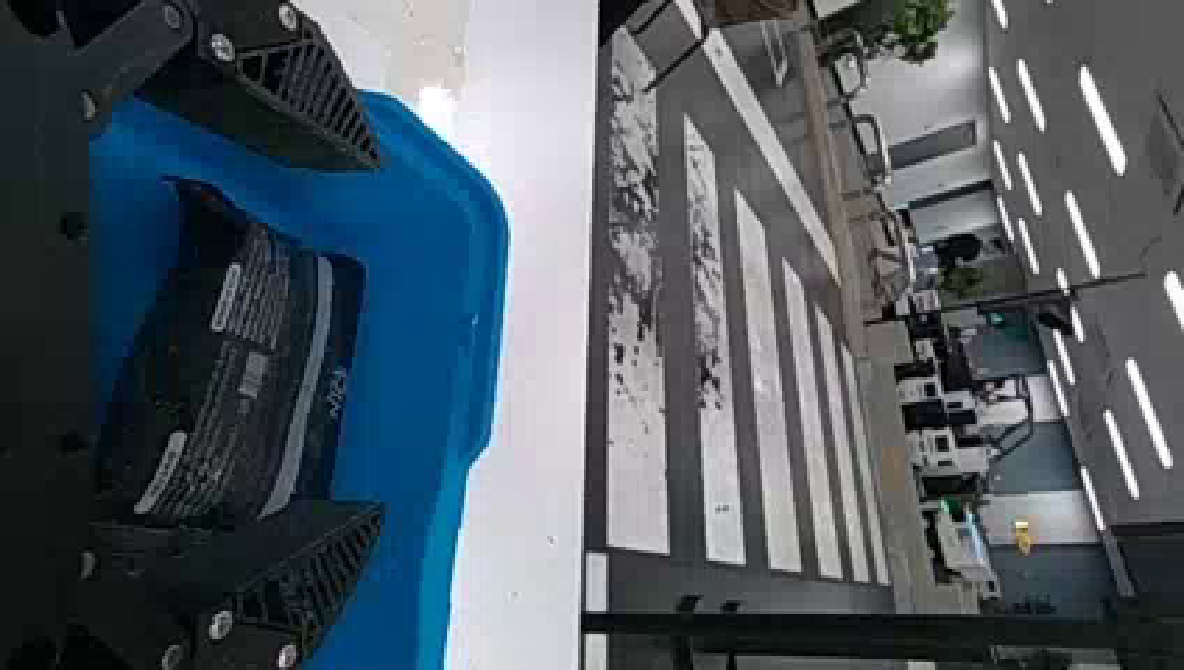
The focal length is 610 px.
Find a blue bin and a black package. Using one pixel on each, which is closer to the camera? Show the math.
Blue bin: pixel (411, 216), depth ≈ 26.6 cm
Black package: pixel (227, 403), depth ≈ 18.8 cm
Comparison: 18.8 < 26.6
Closer to the camera: black package
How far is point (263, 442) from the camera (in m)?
0.199
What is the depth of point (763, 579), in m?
2.762
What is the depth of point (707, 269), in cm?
300.6
